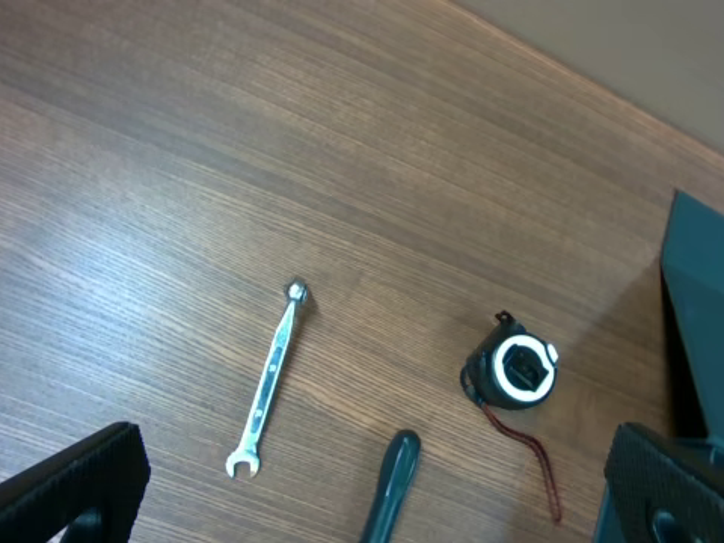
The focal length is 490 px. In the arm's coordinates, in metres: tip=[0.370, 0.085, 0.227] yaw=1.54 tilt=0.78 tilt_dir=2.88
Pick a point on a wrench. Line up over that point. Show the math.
Wrench: at (245, 454)
Spot straight below the gripper: (294, 429)
Gap right in the picture: about -0.031 m
Gap up in the picture: about -0.015 m
Picture right, in the arm's axes = (cos(yaw), sin(yaw)) = (cos(1.54), sin(1.54)) = (0.031, 1.000)
Picture up, in the arm's axes = (-sin(yaw), cos(yaw)) = (-1.000, 0.031)
Move = gap right * picture right + gap up * picture up = -0.031 * (0.031, 1.000) + (-0.015) * (-1.000, 0.031) = (0.014, -0.031) m
Goal = tip + move = (0.370, 0.085) + (0.014, -0.031) = (0.384, 0.054) m
Distance to move = sqrt(0.014^2 + (-0.031)^2) = 0.034 m
Already lined up (within 0.02 m)? 0.034 >= 0.02, so no
